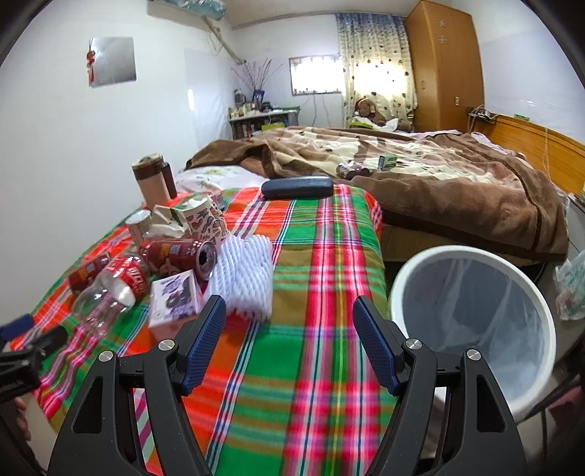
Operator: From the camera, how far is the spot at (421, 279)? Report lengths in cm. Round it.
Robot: approx. 25 cm
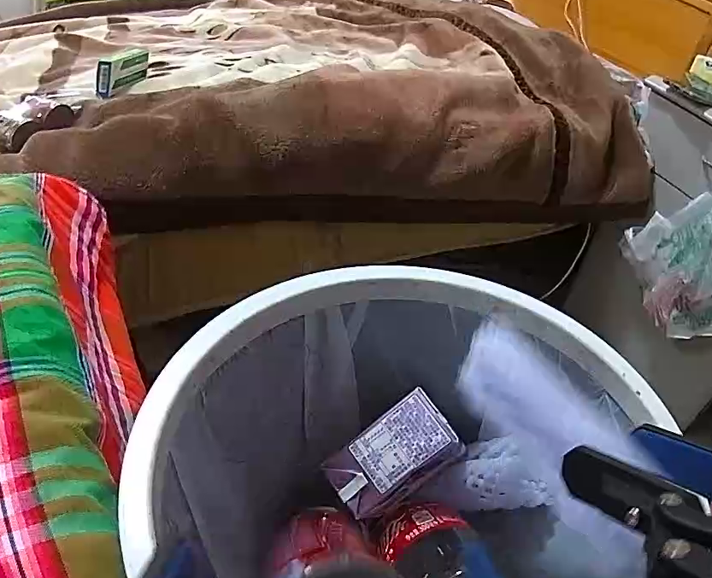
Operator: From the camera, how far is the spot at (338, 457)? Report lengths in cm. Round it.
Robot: approx. 27 cm
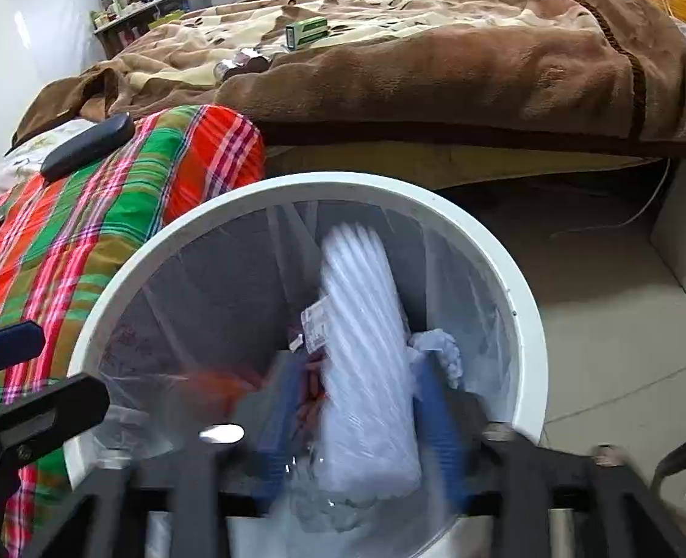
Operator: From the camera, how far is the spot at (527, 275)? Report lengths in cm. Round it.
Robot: approx. 74 cm
